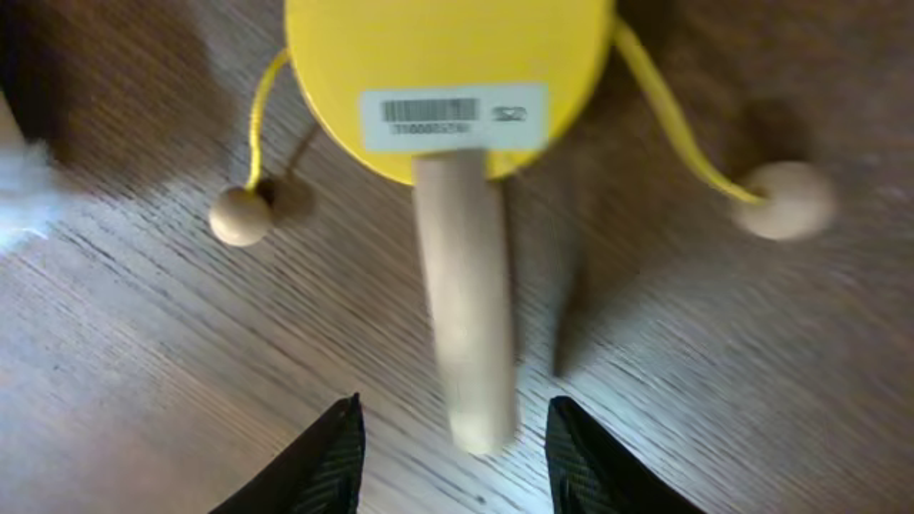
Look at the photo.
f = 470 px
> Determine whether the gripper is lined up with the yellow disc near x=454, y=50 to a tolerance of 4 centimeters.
no
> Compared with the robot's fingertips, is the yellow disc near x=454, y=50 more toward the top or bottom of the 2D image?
top
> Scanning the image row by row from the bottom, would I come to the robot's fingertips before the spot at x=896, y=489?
no
